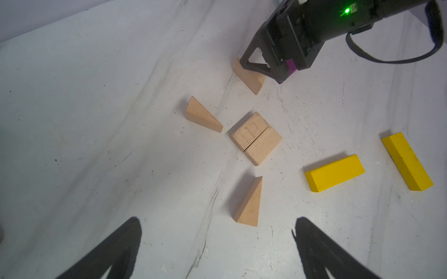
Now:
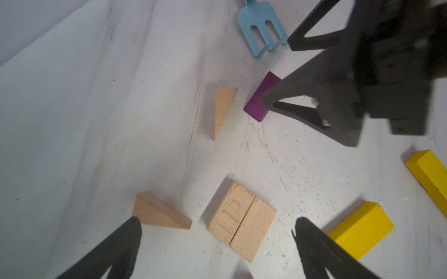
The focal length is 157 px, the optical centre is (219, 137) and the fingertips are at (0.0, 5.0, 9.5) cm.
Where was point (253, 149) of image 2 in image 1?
[271, 100]
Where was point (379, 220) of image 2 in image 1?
[354, 164]
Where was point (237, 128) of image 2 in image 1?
[263, 84]
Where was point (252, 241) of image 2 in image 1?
[262, 151]
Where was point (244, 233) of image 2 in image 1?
[257, 145]
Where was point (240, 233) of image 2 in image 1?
[254, 144]
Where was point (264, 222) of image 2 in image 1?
[272, 142]
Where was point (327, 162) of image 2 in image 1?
[323, 123]
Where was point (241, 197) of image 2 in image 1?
[259, 122]
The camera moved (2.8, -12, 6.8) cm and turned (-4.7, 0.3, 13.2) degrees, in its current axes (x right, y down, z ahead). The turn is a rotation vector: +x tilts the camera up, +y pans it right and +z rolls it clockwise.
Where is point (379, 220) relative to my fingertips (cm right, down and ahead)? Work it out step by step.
Same point in image 1: (354, 164)
Lens distortion: small
With the camera's turn undone = (354, 164) rotated by (4.7, -0.3, -13.2) degrees = (353, 120)
Disparity in y = 120 − 220 = -100 px
Pixels from centre = 120 − 137 = -17 px
Depth = (focal length × move down − pixels from centre × move ahead) / disparity = (157 × (-12) − (-17) × 6.8) / (-100) = (-1884 − (-115.6)) / (-100) = -1768.4 / (-100) = 17.7 cm
Right of the camera ≈ 18.0 cm
Down from the camera ≈ 8.7 cm
From the fingertips = (right, down, depth) − fingertips = (18.0, 8.7, 17.7) − (0.0, 5.0, 9.5) = (18.0, 3.7, 8.2) cm
Between the fingers? no
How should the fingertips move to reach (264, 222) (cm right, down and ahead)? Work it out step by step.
Same point in image 1: (272, 142)
Lens distortion: small
With the camera's turn undone = (272, 142) rotated by (4.7, -0.3, -13.2) degrees = (270, 117)
Disparity in y = 117 − 222 = -105 px
Pixels from centre = 117 − 137 = -20 px
Depth = (focal length × move down − pixels from centre × move ahead) / disparity = (157 × (-12) − (-20) × 6.8) / (-105) = (-1884 − (-136)) / (-105) = -1748 / (-105) = 16.6 cm
Right of the camera ≈ 4.7 cm
Down from the camera ≈ 8.5 cm
From the fingertips = (right, down, depth) − fingertips = (4.7, 8.5, 16.6) − (0.0, 5.0, 9.5) = (4.7, 3.5, 7.1) cm
Between the fingers? no
